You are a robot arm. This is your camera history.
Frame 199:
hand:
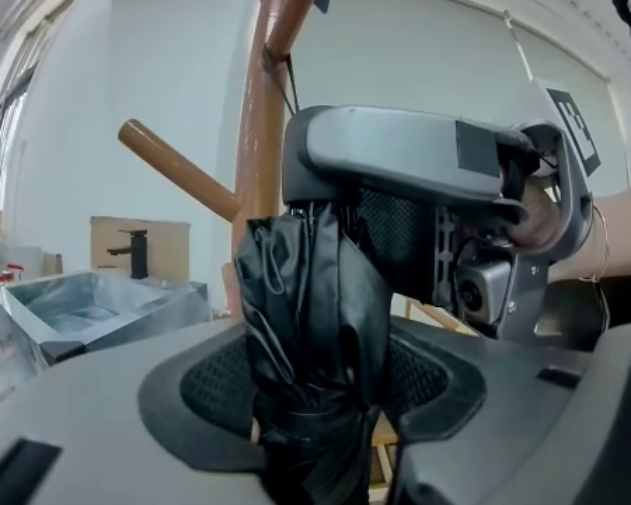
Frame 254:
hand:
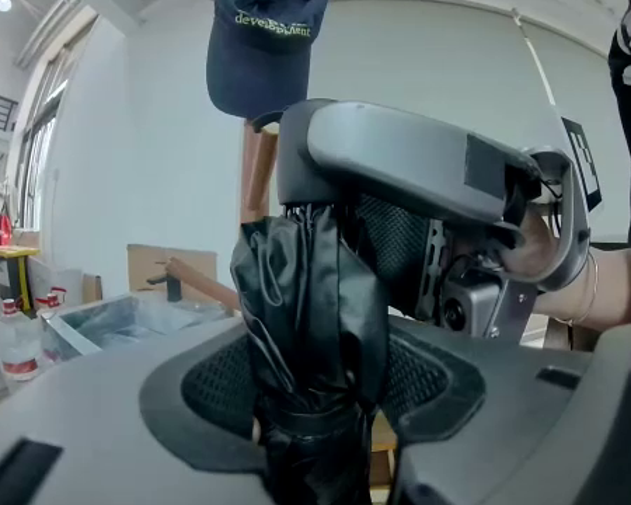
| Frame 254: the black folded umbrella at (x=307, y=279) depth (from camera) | 8.7 centimeters. |
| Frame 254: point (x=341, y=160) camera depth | 6.4 centimeters. |
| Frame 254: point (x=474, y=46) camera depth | 71.5 centimeters. |
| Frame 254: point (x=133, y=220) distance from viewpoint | 93.2 centimeters. |
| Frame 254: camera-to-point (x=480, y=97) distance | 78.8 centimeters. |
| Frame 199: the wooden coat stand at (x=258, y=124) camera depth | 12.5 centimeters. |
